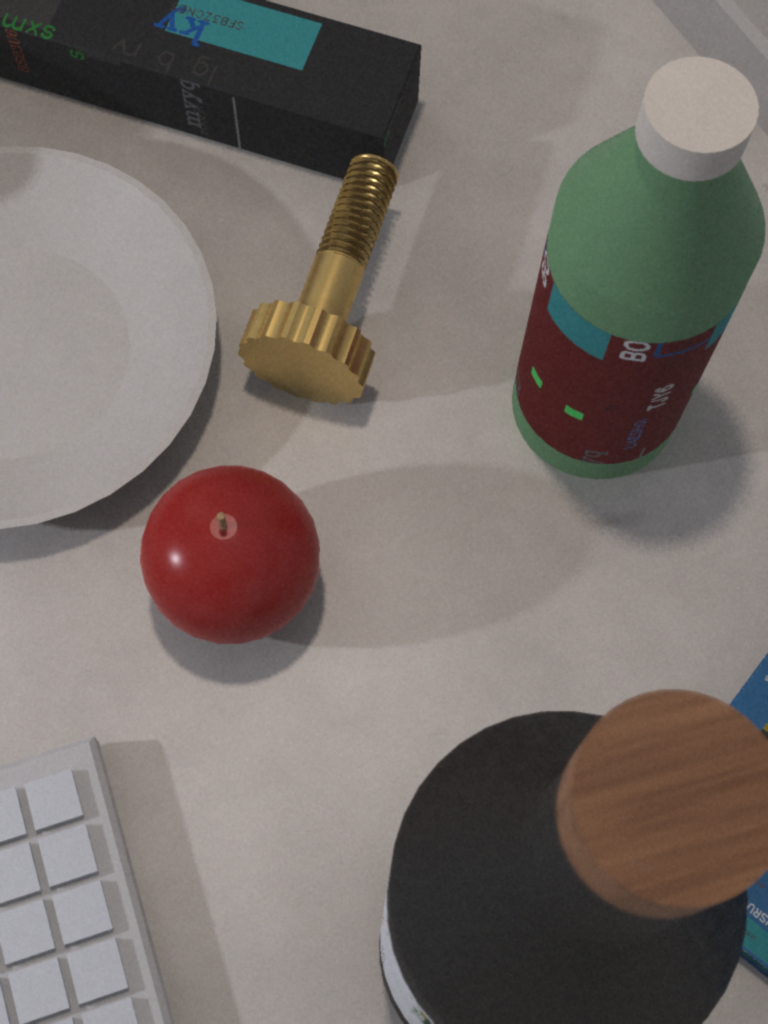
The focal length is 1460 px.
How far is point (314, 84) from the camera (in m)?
0.558
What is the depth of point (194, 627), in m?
0.484
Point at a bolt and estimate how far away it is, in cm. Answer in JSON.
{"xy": [316, 325], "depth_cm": 51.0}
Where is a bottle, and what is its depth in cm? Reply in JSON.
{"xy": [641, 274], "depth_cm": 41.5}
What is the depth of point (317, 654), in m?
0.518
